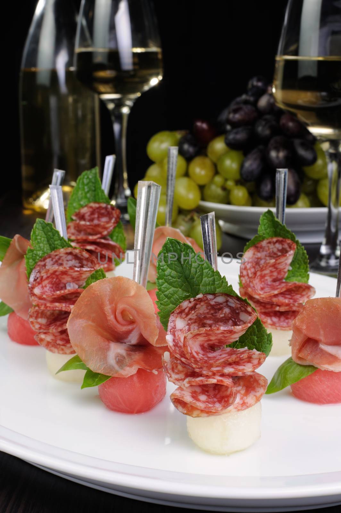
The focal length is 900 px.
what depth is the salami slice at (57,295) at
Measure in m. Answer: Estimated at 0.379 meters.
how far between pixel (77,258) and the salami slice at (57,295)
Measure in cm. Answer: Somewhere around 2.1 centimeters.
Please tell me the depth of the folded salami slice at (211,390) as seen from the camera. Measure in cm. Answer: Its depth is about 32.7 centimeters.
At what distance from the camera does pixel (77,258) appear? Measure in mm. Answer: Roughly 391 millimeters.
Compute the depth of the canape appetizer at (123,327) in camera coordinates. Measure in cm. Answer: The camera is 35.5 centimeters from the canape appetizer at (123,327).
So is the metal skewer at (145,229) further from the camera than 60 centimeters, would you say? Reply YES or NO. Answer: NO
